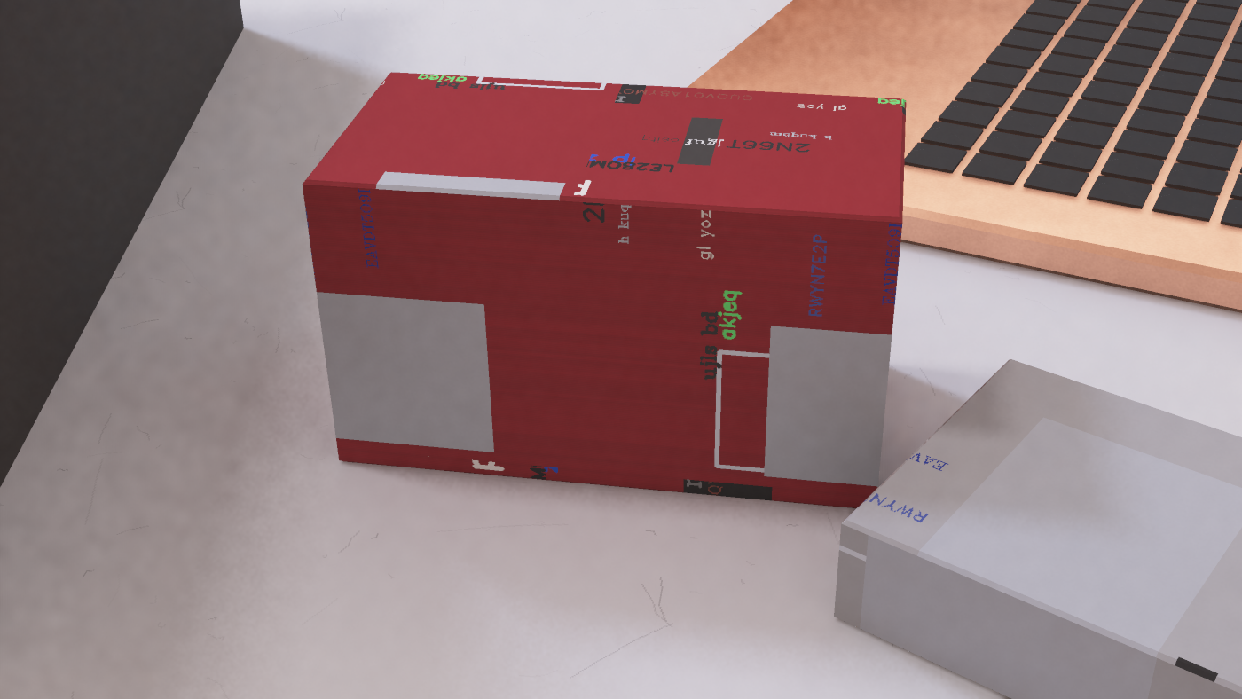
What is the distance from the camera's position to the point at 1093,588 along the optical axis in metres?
0.289

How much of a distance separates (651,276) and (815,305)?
0.035m

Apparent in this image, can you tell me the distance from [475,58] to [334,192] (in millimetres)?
276

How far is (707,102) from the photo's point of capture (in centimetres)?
36.5

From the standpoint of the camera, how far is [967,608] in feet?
0.974

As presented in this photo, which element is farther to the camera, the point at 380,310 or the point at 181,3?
the point at 181,3

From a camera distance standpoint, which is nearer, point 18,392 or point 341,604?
point 341,604

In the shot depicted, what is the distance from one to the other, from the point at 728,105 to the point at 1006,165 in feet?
0.484

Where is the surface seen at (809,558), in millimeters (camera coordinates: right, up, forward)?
(41, -46, 338)

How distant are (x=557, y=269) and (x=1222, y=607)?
148 millimetres

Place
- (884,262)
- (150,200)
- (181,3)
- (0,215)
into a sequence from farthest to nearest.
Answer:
(181,3) > (150,200) > (0,215) > (884,262)

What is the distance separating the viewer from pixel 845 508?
35.3cm

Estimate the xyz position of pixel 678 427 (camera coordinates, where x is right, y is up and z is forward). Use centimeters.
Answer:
(1.3, -1.8, 34.8)

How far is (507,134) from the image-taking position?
0.351 m

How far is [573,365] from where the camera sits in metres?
0.344

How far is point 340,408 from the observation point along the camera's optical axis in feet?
1.186

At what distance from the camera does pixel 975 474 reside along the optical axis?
32.0 cm
